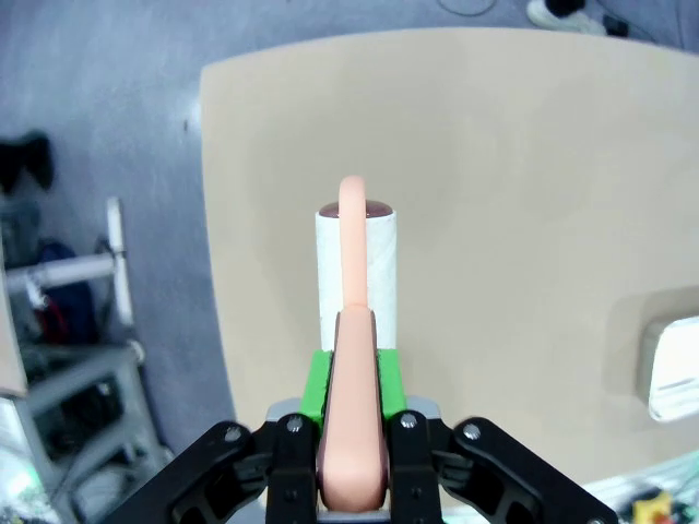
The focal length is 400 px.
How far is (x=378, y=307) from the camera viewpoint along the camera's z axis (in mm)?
198

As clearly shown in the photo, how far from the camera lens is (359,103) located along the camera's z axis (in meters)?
0.41

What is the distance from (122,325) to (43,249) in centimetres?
54.0

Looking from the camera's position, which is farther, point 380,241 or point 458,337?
point 458,337

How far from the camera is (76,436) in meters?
1.26

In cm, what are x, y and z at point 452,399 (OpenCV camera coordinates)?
(12.1, 15.3, 43.6)

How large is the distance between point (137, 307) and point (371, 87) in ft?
4.86

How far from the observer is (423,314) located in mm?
431

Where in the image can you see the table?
[492,164]

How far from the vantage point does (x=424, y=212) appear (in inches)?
16.47

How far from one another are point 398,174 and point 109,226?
1512 mm

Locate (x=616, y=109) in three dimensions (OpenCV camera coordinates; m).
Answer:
(0.321, -0.190, 0.373)

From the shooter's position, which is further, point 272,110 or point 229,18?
point 229,18

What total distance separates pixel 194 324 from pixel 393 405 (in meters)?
1.51

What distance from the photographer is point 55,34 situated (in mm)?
1427

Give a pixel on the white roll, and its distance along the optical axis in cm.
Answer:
(381, 268), 19.5 cm

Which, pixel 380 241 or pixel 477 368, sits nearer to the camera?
pixel 380 241

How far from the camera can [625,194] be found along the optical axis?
38.4 cm

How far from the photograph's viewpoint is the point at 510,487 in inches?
3.27
